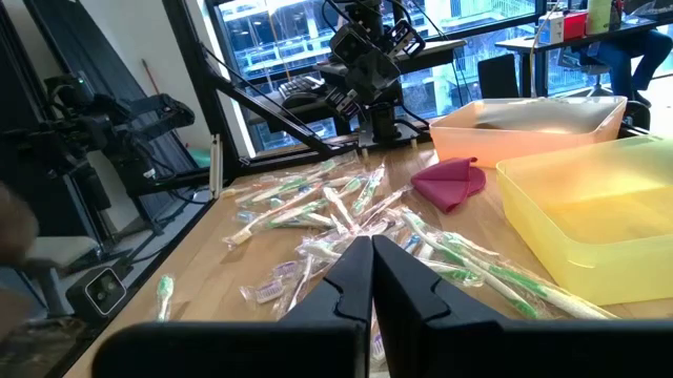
**Question:** How far forward of the tool tip is the magenta cloth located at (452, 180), along the tool axis?
A. 12.1 centimeters
B. 21.7 centimeters
C. 38.9 centimeters
**Answer:** C. 38.9 centimeters

**Question:** How far forward of the tool tip is the yellow bin located at (587, 194), along the tool axis?
A. 41.4 centimeters
B. 28.4 centimeters
**Answer:** B. 28.4 centimeters

**Question:** Which direction, left or right, aligns the end effector with the yellow bin located at (587, 194)?
A. left
B. right
**Answer:** B. right

